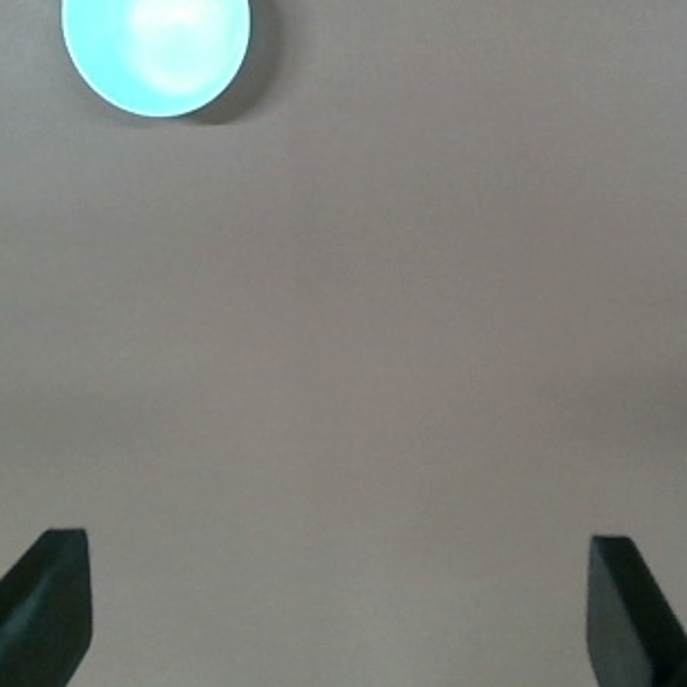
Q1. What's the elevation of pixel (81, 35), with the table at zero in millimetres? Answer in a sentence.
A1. It's 34 millimeters up.

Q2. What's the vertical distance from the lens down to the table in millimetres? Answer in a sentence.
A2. The camera is at 579 millimeters.

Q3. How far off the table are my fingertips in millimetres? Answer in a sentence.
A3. The drop is 428 millimeters.

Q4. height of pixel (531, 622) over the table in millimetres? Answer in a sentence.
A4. Its height is 0 millimeters.

